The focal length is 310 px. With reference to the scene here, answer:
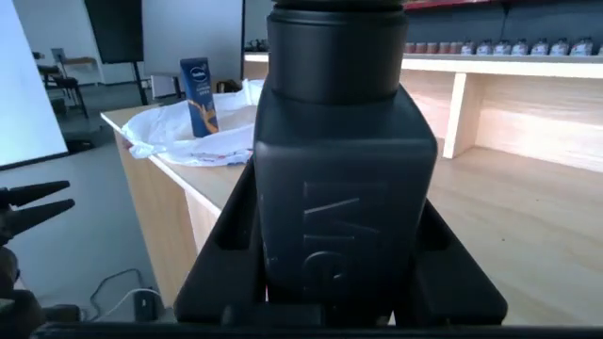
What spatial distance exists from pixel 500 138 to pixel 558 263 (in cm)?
30.6

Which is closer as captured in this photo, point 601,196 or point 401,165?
point 401,165

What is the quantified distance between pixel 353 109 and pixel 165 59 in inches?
50.80

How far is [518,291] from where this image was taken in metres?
0.253

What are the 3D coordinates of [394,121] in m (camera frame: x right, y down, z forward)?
(0.020, -0.011, 0.065)

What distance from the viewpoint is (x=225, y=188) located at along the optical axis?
1.494 feet

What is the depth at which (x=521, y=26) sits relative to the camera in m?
1.707

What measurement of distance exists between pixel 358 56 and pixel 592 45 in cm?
211.7

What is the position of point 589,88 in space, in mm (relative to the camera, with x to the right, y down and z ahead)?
(397, -114, 419)

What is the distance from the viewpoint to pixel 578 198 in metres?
0.371

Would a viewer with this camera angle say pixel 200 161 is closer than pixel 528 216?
No

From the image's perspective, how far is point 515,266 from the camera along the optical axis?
0.278 metres

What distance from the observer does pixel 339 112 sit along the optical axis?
66 millimetres

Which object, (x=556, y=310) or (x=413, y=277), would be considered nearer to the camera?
(x=413, y=277)

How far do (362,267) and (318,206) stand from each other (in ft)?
0.073

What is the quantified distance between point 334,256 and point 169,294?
1.645 metres

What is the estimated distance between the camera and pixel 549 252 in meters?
0.291

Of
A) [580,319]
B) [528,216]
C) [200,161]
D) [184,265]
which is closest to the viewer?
[580,319]

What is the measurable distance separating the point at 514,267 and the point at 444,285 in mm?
269

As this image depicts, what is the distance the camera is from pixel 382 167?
0.197ft

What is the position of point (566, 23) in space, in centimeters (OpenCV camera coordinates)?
(137.2, -76.7, 156.7)

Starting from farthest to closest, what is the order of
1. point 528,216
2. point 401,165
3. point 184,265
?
point 184,265 → point 528,216 → point 401,165

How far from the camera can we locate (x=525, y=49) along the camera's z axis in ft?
5.275
